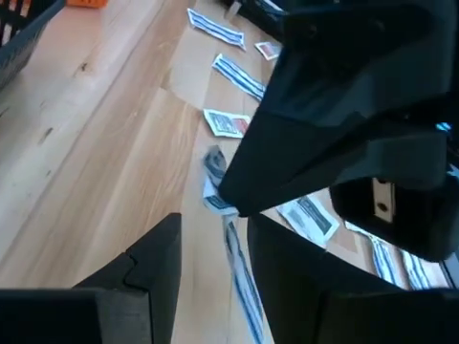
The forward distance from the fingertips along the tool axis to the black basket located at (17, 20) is 11.1 cm.
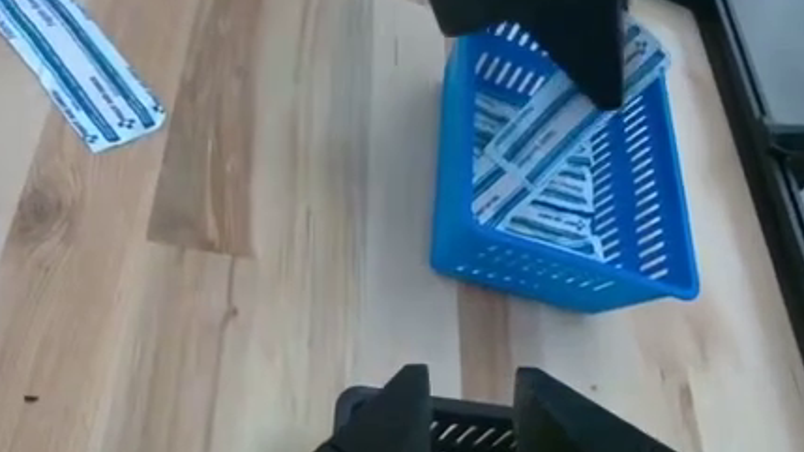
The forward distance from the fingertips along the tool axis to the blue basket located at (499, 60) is 25.1 cm.
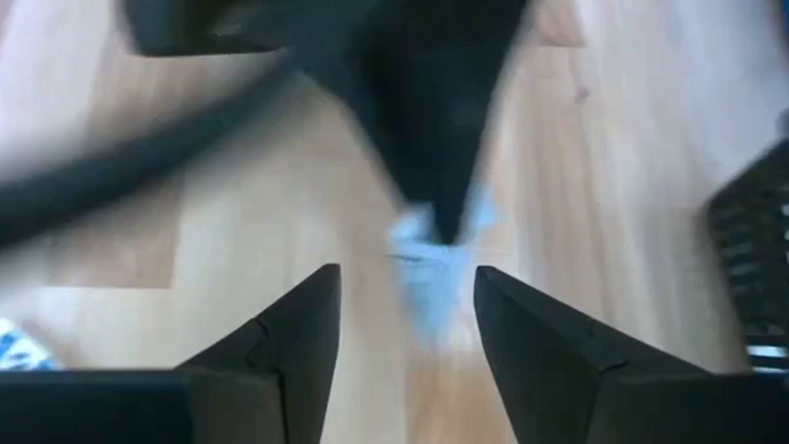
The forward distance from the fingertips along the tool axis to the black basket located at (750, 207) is 4.4 cm.
